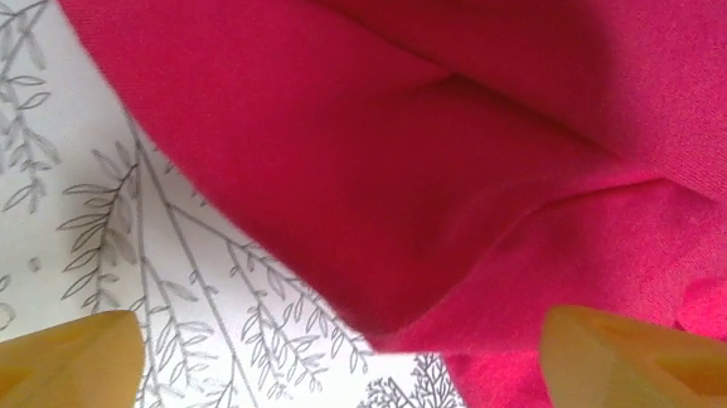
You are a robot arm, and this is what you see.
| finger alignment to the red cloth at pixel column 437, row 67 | 20 millimeters to the right, 43 millimeters up |
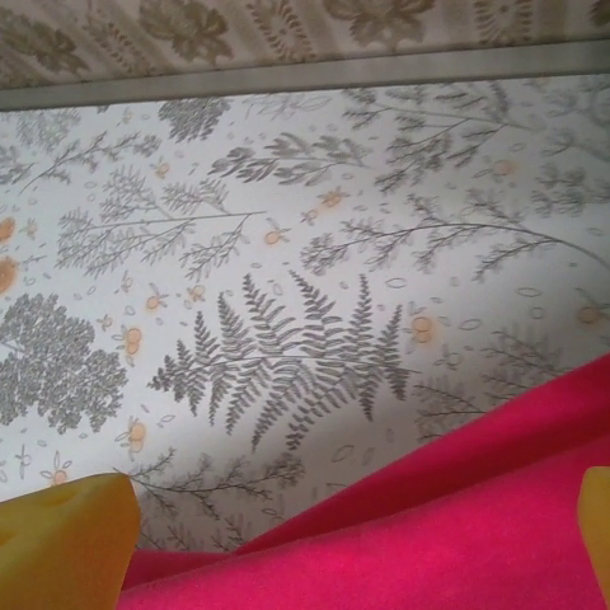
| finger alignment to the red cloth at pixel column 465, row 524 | 36 millimeters to the right, 60 millimeters down |
